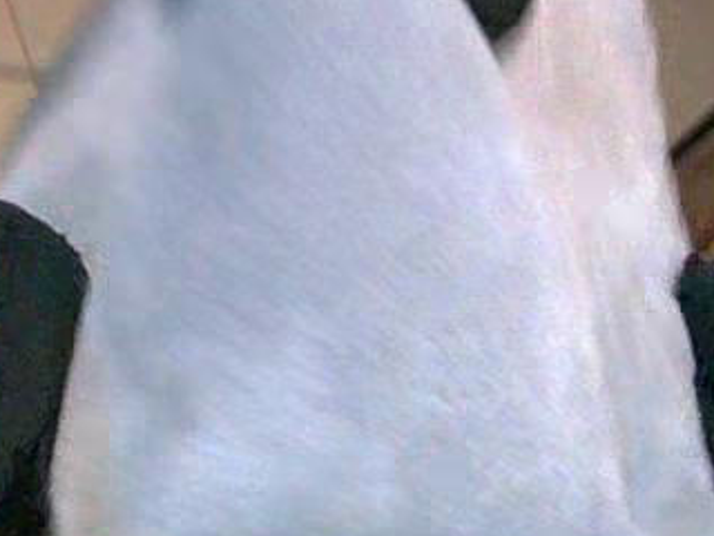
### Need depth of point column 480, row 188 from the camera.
About 73 mm.

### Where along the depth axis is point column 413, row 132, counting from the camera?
About 71 mm.

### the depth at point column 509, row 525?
About 70 mm.

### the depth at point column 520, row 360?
About 72 mm.

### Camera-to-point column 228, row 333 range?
About 75 mm.

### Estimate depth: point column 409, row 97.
About 72 mm.

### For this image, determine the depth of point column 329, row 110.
About 71 mm.

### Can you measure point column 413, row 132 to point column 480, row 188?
About 7 mm.

